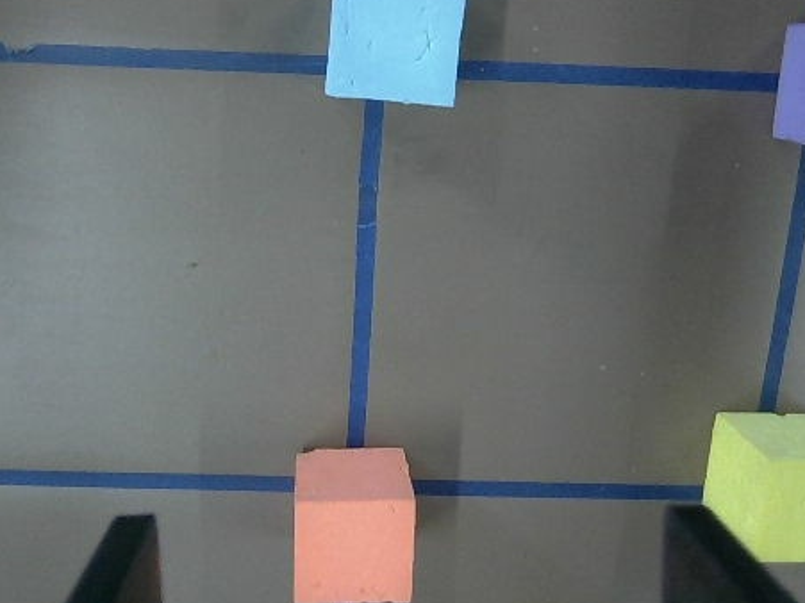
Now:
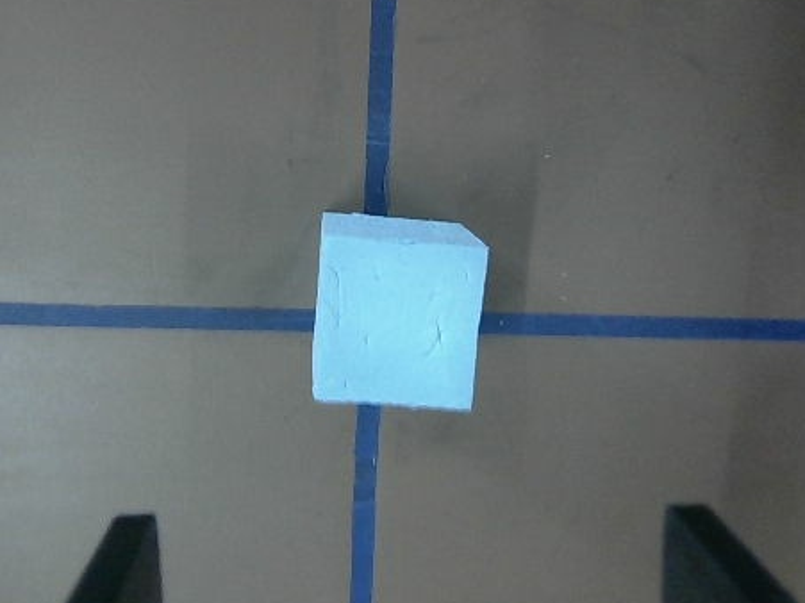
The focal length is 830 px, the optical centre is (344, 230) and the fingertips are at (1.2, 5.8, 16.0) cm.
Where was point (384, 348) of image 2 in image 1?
[383, 53]
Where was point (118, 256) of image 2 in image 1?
[165, 6]
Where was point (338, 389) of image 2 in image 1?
[346, 87]
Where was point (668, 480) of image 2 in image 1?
[622, 209]
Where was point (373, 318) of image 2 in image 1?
[376, 27]
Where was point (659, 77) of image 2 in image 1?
out of view
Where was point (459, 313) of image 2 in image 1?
[444, 24]
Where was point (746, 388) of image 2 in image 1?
[687, 129]
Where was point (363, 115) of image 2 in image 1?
out of view
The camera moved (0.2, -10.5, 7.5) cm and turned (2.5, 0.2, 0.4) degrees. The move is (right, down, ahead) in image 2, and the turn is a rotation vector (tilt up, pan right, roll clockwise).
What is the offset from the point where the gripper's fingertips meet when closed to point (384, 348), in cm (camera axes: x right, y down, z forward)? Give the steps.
Same point in image 1: (383, 53)
Lens distortion: small
Corrected for the turn = (383, 53) rotated by (-2.5, -0.2, -0.4) degrees = (379, 90)
Disparity in y = 90 - 348 = -258 px
Pixels from centre = 90 - 230 = -140 px
Depth = (focal length * move down - pixels from centre * move ahead) / disparity = (830 * (-10.5) - (-140) * 7.5) / (-258) = (-8715 - (-1050)) / (-258) = -7665 / (-258) = 29.7 cm
Right of the camera = (x - centre x) * depth / focal length = (384 - 344) * 29.7 / 830 = 1.4 cm
Down from the camera = (y - centre y) * depth / focal length = (348 - 230) * 29.7 / 830 = 4.2 cm
From the fingertips = (right, down, depth) - fingertips = (1.4, 4.2, 29.7) - (1.2, 5.8, 16.0) = (0.2, -1.6, 13.7) cm
Would the fingertips close on that exact spot? no
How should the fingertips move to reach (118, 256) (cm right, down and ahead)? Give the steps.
Same point in image 1: (165, 6)
Lens distortion: small
Corrected for the turn = (165, 6) rotated by (-2.5, -0.2, -0.4) degrees = (162, 46)
Disparity in y = 46 - 256 = -210 px
Pixels from centre = 46 - 230 = -184 px
Depth = (focal length * move down - pixels from centre * move ahead) / disparity = (830 * (-10.5) - (-184) * 7.5) / (-210) = (-8715 - (-1380)) / (-210) = -7335 / (-210) = 34.9 cm
Right of the camera = (x - centre x) * depth / focal length = (118 - 344) * 34.9 / 830 = -9.5 cm
Down from the camera = (y - centre y) * depth / focal length = (256 - 230) * 34.9 / 830 = 1.1 cm
From the fingertips = (right, down, depth) - fingertips = (-9.5, 1.1, 34.9) - (1.2, 5.8, 16.0) = (-10.7, -4.7, 18.9) cm
Would the fingertips close on that exact spot? no
